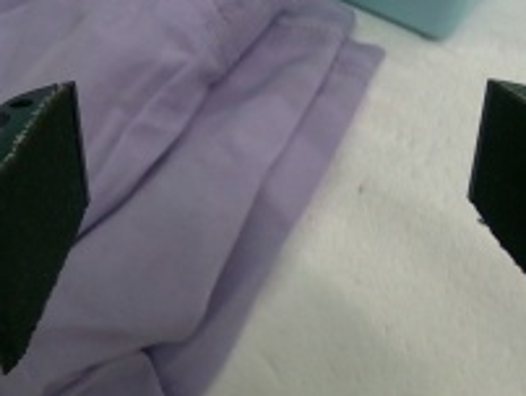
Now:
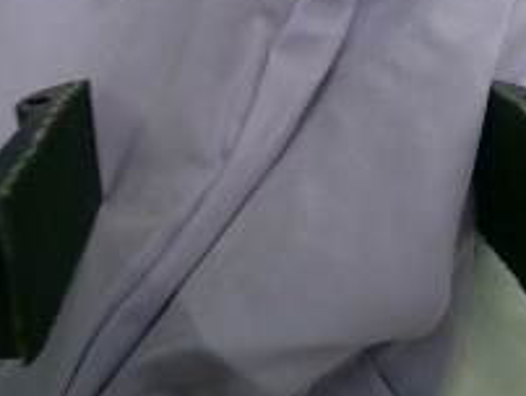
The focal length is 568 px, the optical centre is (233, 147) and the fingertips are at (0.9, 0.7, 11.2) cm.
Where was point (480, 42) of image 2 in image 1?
[261, 155]
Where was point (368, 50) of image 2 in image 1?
[186, 145]
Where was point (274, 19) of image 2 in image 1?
[128, 111]
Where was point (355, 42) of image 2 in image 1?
[187, 140]
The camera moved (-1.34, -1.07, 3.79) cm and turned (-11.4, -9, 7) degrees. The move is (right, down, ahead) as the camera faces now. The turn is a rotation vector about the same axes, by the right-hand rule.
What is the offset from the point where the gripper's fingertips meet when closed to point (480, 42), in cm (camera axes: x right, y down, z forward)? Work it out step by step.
In image 1: (261, 155)
Lens distortion: small
Corrected for the turn = (261, 155) rotated by (11.4, 9, -7) degrees = (347, 31)
Parallax in x = 347 − 480 = -133 px
Pixels from centre = 347 − 233 = 114 px
Depth = (focal length × move right − pixels from centre × move ahead) ÷ parallax = (568 × (-1.34) − 114 × 3.79) ÷ (-133) = (-761.12 − 432.06) ÷ (-133) = -1193.18 ÷ (-133) = 9.0 cm
Right of the camera = (x − centre x) × depth ÷ focal length = (480 − 233) × 9.0 ÷ 568 = 3.9 cm
Down from the camera = (y − centre y) × depth ÷ focal length = (42 − 147) × 9.0 ÷ 568 = -1.7 cm
Offset = (right, down, depth) − fingertips = (3.9, -1.7, 9.0) − (0.9, 0.7, 11.2) = (3.0, -2.4, -2.2) cm
Is that point where the fingertips would close? no
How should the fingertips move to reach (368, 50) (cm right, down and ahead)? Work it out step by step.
In image 1: (186, 145)
Lens distortion: small
Corrected for the turn = (186, 145) rotated by (11.4, 9, -7) degrees = (269, 31)
Parallax in x = 269 − 368 = -99 px
Pixels from centre = 269 − 233 = 36 px
Depth = (focal length × move right − pixels from centre × move ahead) ÷ parallax = (568 × (-1.34) − 36 × 3.79) ÷ (-99) = (-761.12 − 136.44) ÷ (-99) = -897.56 ÷ (-99) = 9.1 cm
Right of the camera = (x − centre x) × depth ÷ focal length = (368 − 233) × 9.1 ÷ 568 = 2.2 cm
Down from the camera = (y − centre y) × depth ÷ focal length = (50 − 147) × 9.1 ÷ 568 = -1.6 cm
Offset = (right, down, depth) − fingertips = (2.2, -1.6, 9.1) − (0.9, 0.7, 11.2) = (1.3, -2.3, -2.1) cm
Is that point where the fingertips would close? no
